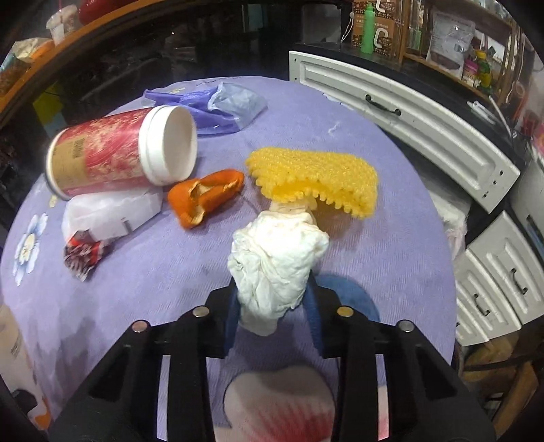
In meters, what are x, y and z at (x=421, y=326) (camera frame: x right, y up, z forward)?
(0.100, -0.071, 0.100)

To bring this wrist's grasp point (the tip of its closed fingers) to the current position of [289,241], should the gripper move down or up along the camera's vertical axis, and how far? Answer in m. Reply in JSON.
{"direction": "up", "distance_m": 0.026}

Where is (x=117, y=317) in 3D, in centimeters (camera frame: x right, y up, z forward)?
(-11.7, -7.4, 11.2)

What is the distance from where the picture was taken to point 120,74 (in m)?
0.929

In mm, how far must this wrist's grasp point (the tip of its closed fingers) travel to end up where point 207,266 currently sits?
46

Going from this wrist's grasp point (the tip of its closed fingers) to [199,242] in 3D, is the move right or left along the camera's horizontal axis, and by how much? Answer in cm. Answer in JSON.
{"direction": "left", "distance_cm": 5.4}

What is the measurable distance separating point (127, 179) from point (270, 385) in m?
0.168

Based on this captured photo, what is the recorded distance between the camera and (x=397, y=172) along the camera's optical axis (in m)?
0.178

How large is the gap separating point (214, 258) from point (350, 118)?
0.233m

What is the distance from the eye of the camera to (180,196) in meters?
0.140

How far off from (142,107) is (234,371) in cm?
47.9

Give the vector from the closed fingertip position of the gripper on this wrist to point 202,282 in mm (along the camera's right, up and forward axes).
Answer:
(-48, -5, 0)

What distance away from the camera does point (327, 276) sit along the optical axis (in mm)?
128

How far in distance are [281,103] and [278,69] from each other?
3.673 ft

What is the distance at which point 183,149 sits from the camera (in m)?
0.147

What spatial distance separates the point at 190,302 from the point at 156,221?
3.17 inches

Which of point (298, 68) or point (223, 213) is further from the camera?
point (298, 68)

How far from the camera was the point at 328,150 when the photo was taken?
19.7 cm

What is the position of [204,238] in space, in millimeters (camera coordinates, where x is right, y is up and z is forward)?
(-50, -14, 149)

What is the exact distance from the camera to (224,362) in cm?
10.0

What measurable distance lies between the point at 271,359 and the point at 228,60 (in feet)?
4.997

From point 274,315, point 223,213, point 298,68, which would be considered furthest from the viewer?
point 298,68

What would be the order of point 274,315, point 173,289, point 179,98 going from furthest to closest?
point 179,98
point 173,289
point 274,315

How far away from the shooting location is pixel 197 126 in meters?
0.214

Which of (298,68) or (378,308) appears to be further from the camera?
(298,68)

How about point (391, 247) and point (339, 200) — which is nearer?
point (339, 200)

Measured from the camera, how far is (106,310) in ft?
0.375
